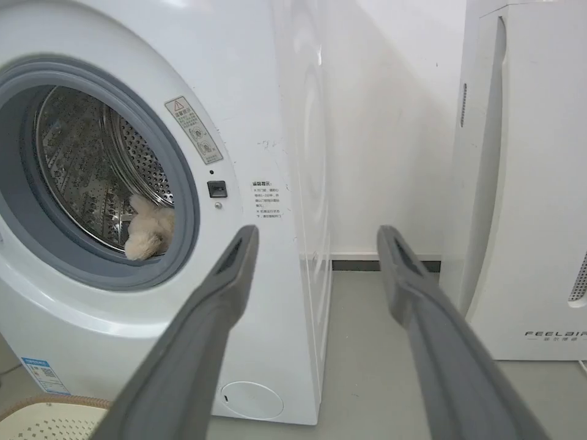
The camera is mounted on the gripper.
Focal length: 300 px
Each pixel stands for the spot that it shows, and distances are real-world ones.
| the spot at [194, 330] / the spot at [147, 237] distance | 53.3 cm |
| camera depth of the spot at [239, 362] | 49.5 cm |
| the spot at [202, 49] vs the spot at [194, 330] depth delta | 22.6 cm |
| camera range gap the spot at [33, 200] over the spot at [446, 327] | 44.3 cm |
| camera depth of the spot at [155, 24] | 29.7 cm |
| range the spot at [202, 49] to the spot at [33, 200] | 42.5 cm |
